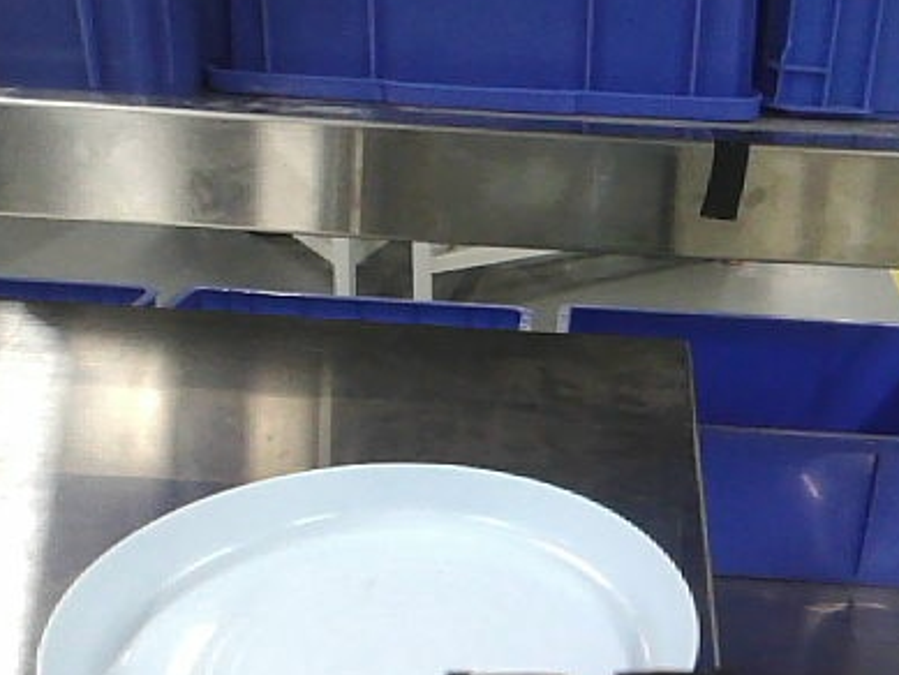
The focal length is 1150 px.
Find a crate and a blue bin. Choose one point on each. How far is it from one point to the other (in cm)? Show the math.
Crate: pixel (863, 444), depth: about 107.7 cm
Blue bin: pixel (595, 19), depth: about 73.6 cm
Gap in the image plane: about 37.3 cm
Depth gap = 107.7 - 73.6 = 34.1 cm
Total distance = sqrt(gap in the image plane^2 + depth gap^2) = sqrt(37.3^2 + 34.1^2) = 50.5 cm
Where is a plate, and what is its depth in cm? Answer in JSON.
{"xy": [246, 664], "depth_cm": 35.0}
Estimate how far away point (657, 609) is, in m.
0.353
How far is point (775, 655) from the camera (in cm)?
105.0
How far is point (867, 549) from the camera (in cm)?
112.6
